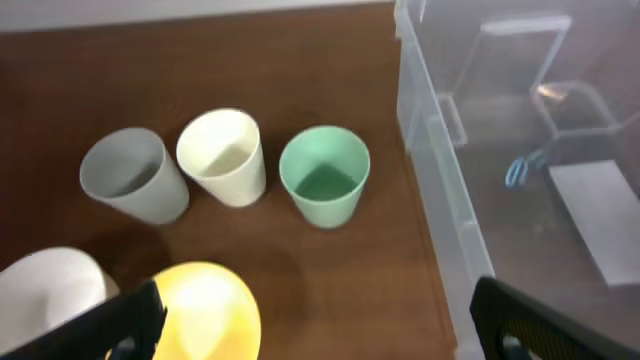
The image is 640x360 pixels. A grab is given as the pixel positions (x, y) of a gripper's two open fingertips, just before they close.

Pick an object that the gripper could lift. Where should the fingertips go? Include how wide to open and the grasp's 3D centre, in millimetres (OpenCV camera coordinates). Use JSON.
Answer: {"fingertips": [[101, 212], [175, 147]], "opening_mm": 90, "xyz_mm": [-176, -3, 314]}

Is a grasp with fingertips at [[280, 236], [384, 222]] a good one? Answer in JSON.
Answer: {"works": false, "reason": "slips"}

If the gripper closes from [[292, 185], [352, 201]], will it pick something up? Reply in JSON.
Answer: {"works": false, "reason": "too_narrow"}

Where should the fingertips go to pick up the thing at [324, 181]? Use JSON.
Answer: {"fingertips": [[287, 207], [371, 198]]}

